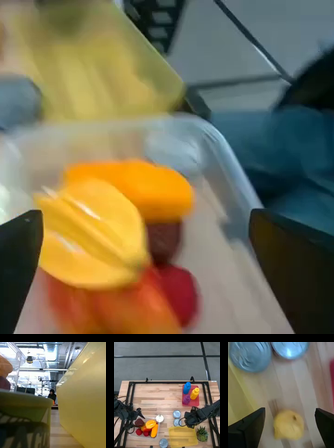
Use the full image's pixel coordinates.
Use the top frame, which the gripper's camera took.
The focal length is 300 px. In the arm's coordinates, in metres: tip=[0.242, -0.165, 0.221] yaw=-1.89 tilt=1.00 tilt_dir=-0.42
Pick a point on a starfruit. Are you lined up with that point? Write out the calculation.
Starfruit: at (91, 232)
Spot straight below the gripper: (115, 302)
Offset right in the image ≈ -0.020 m
Offset up in the image ≈ 0.035 m
Image right, in the arm's axes = (cos(yaw), sin(yaw)) = (cos(-1.89), sin(-1.89)) = (-0.314, -0.949)
Image up, in the arm's axes = (-sin(yaw), cos(yaw)) = (0.949, -0.314)
Move = offset right × image right + offset up × image up = -0.020 × (-0.314, -0.949) + 0.035 × (0.949, -0.314) = (0.039, 0.008) m
Target = tip + move = (0.242, -0.165) + (0.039, 0.008) = (0.281, -0.157) m
Length of the move = √(0.039² + 0.008²) = 0.040 m
Lined up (within 0.02 m)? 0.040 ≥ 0.02, so no
